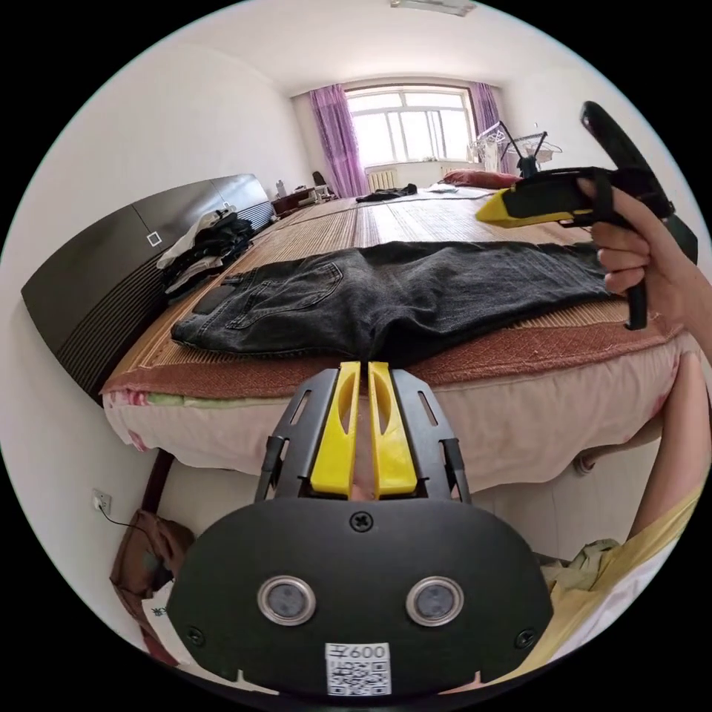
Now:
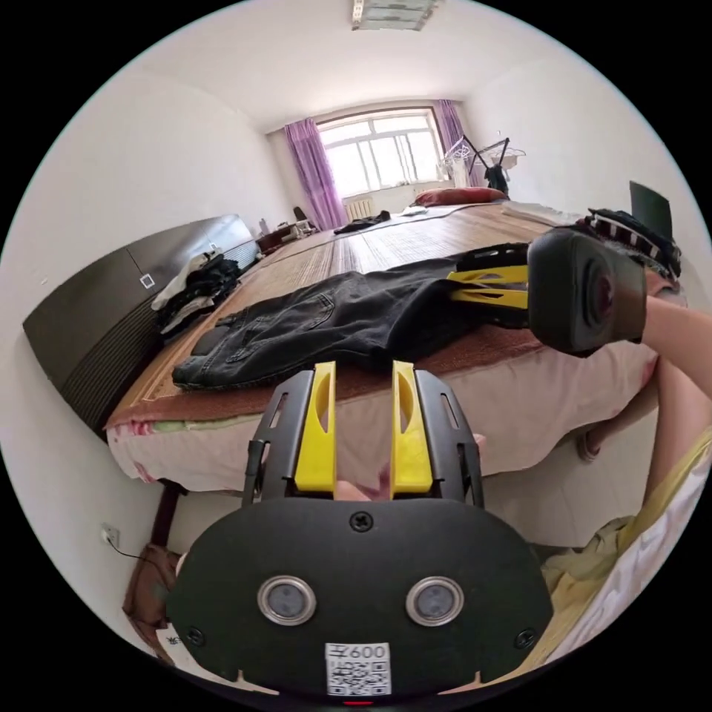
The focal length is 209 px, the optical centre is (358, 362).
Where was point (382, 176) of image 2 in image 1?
[409, 149]
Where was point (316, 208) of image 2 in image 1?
[337, 175]
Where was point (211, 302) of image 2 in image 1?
[220, 263]
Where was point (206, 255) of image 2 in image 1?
[218, 213]
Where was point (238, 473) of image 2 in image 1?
[242, 458]
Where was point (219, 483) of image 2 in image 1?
[218, 463]
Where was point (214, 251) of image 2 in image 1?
[227, 210]
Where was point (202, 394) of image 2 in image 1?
[205, 366]
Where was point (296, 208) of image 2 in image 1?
[315, 173]
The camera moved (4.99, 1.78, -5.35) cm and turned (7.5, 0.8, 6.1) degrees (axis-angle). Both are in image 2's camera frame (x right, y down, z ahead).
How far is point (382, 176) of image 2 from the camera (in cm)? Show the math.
Same point in image 1: (409, 149)
Lens distortion: too large to triangulate
Depth by eye: about 421.3 cm
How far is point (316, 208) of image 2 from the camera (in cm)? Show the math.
Same point in image 1: (337, 175)
Lens distortion: too large to triangulate
Depth by eye: about 451.2 cm
